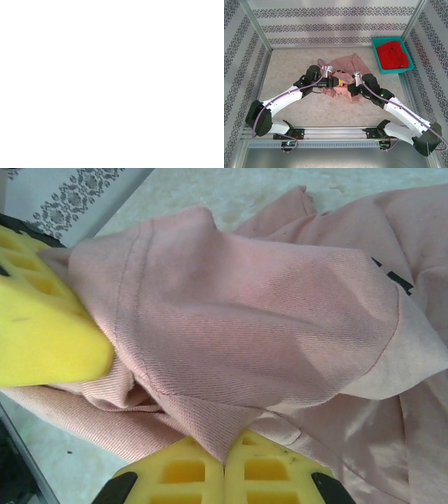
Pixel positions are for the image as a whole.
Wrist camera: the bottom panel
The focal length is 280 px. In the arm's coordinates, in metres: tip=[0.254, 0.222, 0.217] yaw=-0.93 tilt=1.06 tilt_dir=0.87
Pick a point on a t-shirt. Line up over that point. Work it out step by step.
T-shirt: at (245, 329)
Going straight down, the gripper lands at: (226, 442)
Error right in the picture ≈ 0.013 m
Error up in the picture ≈ 0.033 m
Picture right, in the arm's axes = (cos(yaw), sin(yaw)) = (cos(-0.93), sin(-0.93)) = (0.598, -0.802)
Picture up, in the arm's axes = (-sin(yaw), cos(yaw)) = (0.802, 0.598)
Move = error right × picture right + error up × picture up = 0.013 × (0.598, -0.802) + 0.033 × (0.802, 0.598) = (0.034, 0.009) m
Target = tip + move = (0.254, 0.222) + (0.034, 0.009) = (0.288, 0.231) m
Length of the move = √(0.034² + 0.009²) = 0.035 m
Already lined up (within 0.02 m)? 0.035 ≥ 0.02, so no
